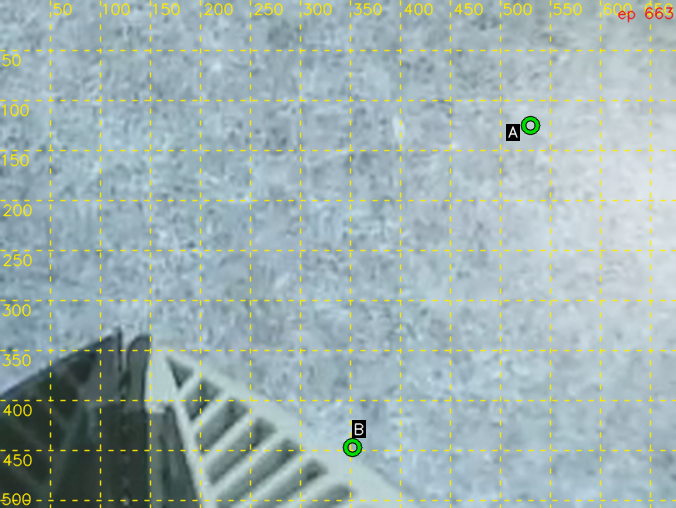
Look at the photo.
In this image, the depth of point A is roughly 146 mm.
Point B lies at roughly 142 mm from the camera.
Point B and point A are 45 mm apart.
